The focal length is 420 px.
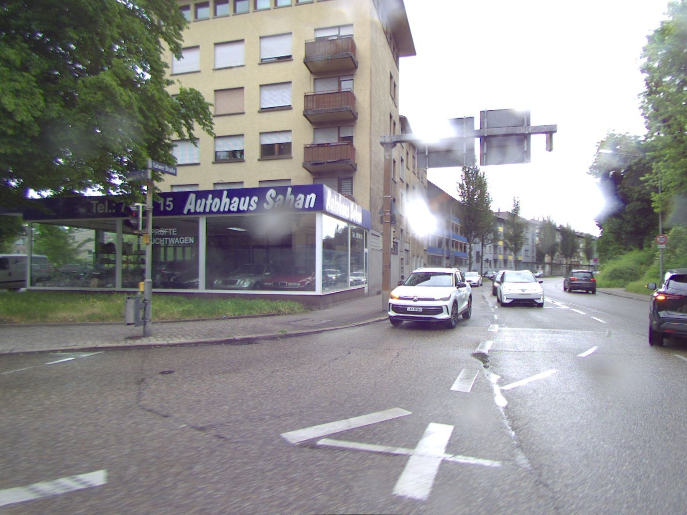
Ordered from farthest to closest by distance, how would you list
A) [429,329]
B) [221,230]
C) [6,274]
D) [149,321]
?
[221,230]
[6,274]
[429,329]
[149,321]

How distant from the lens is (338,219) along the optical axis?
19.9m

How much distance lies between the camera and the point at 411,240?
39878 millimetres

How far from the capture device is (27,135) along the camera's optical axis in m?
10.6

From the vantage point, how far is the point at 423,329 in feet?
37.7

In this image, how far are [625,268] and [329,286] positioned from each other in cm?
3438

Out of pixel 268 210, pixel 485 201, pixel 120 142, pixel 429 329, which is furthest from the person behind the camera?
pixel 485 201

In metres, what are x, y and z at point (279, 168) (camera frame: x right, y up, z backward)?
(-3.72, 4.97, -24.81)

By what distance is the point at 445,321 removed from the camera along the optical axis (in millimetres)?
11850

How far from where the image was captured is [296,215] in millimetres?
18393

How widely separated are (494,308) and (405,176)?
22.6 metres

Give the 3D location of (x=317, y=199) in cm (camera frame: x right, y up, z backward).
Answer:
(-93, 202, -1544)

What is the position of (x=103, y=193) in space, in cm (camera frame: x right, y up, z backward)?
(-1006, 260, -1816)

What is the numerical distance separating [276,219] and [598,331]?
14258 millimetres

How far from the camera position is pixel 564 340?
28.3 feet

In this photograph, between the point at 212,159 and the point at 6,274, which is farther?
the point at 212,159

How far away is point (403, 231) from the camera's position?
3603cm

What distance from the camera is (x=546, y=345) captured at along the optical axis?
8.13 metres

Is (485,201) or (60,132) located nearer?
(60,132)

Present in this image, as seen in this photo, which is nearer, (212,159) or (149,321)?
(149,321)

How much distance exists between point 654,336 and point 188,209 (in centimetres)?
1557

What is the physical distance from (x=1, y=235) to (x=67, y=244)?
6.23 m

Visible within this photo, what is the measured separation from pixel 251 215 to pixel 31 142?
30.1 feet
